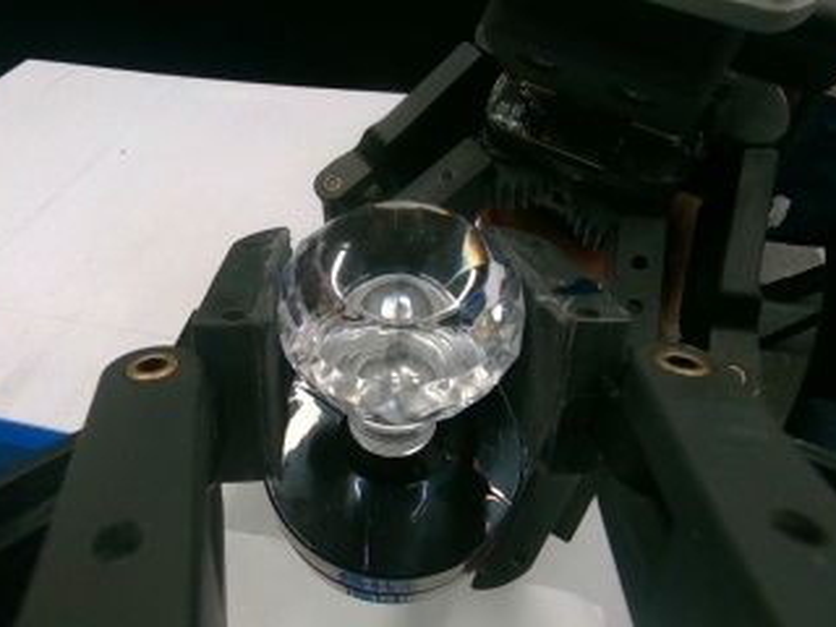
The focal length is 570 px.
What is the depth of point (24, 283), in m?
0.29
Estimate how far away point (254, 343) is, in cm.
7.6
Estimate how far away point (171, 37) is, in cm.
89.5
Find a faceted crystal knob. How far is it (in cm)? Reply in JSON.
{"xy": [401, 293], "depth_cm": 8.1}
